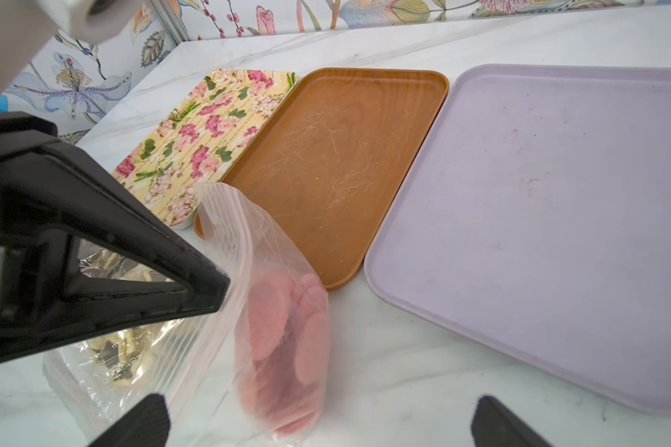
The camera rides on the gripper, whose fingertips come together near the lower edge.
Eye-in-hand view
Input: How far forward is the lilac tray located at (547, 240), measured from the fingertips along where the gripper points (metres)?
Output: ~0.168 m
Input: Is the gap between the fingertips and the scratched brown rectangular tray located at (322, 166) smaller than 0.23 m?
Output: No
Input: What is the lateral distance, with direction, from the gripper tips to the lilac tray located at (547, 240) (metres)?
Output: Right 0.182 m
